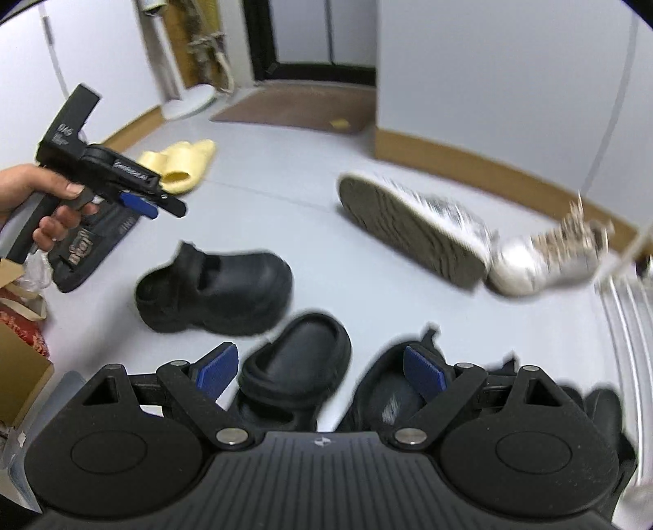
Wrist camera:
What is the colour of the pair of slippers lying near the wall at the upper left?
The pair of slippers is pale yellow.
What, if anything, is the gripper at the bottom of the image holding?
The gripper at the bottom of the image is not holding anything.
Of pixel (318, 226) and the black chunky clog @ (216, 292), which has the smaller depth?
The black chunky clog @ (216, 292)
Tell me the distance from the camera to pixel (329, 446).
52 millimeters
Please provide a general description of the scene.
Several pieces of footwear, including clogs and sneakers, are scattered across a pale floor near a doorway with a mat. A gripper occupies the bottom of the view, and a hand holding another device is visible on the left. Part of a cardboard box appears at the left edge, and a slatted rack stands at the right edge.
what depth is the upright white sneaker @ (547, 261) at
388 millimeters
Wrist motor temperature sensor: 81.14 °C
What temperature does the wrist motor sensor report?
The wrist motor sensor reports a temperature of 81.14 °C.
